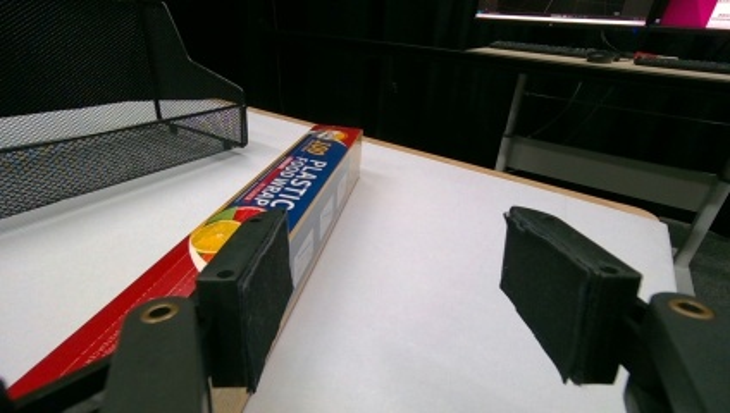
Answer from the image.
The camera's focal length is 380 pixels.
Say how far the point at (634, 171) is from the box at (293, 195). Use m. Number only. 1.65
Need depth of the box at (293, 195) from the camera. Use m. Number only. 0.24
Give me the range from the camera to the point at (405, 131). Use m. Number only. 2.02
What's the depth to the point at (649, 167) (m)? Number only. 1.44
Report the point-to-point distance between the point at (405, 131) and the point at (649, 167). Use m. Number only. 1.09
